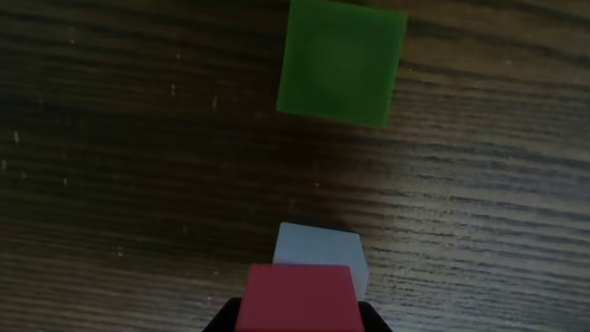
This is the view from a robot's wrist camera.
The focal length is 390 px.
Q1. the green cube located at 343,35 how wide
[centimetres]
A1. 2.5

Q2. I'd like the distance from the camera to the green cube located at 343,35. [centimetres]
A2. 8.5

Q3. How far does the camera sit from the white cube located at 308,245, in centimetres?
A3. 11.8

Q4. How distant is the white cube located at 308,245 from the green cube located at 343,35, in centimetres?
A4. 6.1

